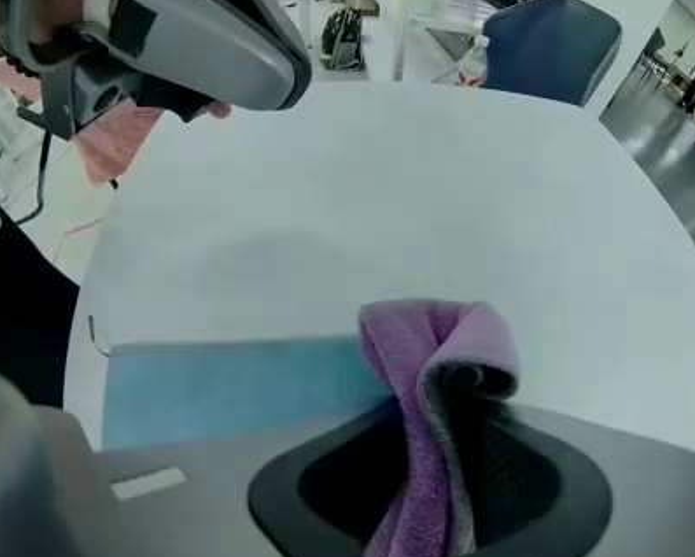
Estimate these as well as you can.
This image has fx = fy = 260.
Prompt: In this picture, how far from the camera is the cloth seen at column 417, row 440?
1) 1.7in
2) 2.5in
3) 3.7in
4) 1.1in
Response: 3)

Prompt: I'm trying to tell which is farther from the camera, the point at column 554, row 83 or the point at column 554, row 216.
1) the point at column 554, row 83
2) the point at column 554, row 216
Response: 1)

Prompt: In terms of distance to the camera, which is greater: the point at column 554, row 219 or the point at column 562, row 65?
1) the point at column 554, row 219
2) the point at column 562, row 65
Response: 2)

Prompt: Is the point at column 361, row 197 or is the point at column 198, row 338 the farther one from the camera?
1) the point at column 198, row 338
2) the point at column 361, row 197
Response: 2)

